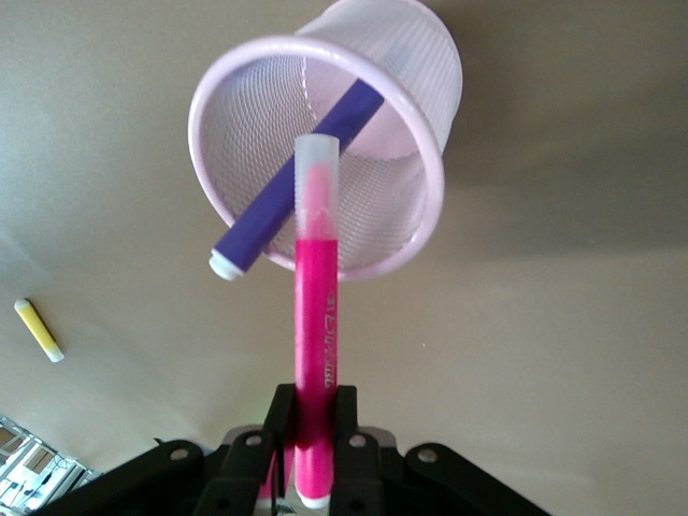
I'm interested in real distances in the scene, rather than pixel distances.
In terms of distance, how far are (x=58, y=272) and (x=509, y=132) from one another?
45.4 cm

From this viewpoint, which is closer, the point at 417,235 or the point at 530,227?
the point at 417,235

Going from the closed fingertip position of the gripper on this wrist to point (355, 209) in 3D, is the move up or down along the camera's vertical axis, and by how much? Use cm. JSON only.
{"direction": "up", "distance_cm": 8.2}

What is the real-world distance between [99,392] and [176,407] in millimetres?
162

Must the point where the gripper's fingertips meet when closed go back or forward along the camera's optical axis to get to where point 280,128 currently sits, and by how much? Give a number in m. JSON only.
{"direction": "forward", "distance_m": 0.025}

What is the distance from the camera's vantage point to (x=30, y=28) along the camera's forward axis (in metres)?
0.24

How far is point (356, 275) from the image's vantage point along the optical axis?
0.519 ft

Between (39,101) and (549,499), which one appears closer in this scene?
(39,101)

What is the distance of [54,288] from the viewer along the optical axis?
0.46 m

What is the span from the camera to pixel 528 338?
0.28 meters

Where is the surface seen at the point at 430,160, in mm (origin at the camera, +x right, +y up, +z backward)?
(23, 28, -116)

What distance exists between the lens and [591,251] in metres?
0.23

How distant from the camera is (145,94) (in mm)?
250

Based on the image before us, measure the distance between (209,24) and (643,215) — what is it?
0.778ft

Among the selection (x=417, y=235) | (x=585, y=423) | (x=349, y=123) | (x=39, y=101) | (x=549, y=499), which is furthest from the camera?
(x=549, y=499)

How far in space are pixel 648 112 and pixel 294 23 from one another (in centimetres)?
16.2

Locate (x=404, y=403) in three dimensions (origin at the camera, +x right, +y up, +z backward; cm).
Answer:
(5.3, -13.2, -38.2)

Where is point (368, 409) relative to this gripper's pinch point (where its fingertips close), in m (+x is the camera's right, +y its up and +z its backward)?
(0.032, -0.087, -0.244)

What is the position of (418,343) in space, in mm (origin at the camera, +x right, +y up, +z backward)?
(56, -65, -321)

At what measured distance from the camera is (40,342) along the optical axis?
21.72 inches

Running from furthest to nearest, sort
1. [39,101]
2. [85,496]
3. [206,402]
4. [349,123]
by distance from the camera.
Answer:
[206,402] > [39,101] > [349,123] > [85,496]

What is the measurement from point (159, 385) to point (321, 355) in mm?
498

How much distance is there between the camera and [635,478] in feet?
1.13

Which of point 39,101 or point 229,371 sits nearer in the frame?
point 39,101

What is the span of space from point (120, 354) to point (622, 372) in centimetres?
53.4

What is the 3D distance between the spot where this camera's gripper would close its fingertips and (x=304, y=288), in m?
0.06

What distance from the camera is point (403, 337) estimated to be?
0.32 m
